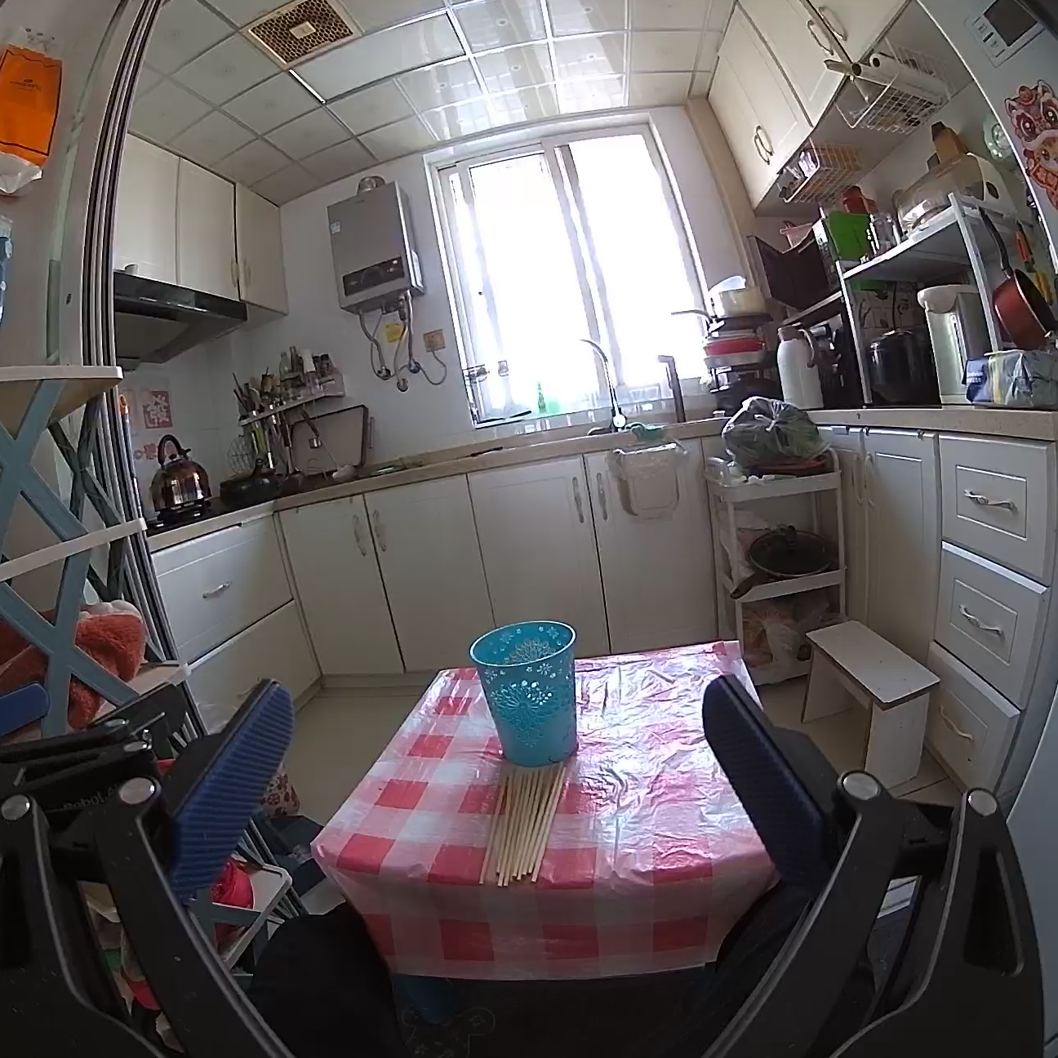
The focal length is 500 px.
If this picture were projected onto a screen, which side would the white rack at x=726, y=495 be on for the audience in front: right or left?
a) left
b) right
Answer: b) right
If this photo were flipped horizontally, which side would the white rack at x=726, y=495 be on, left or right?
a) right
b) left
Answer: b) left
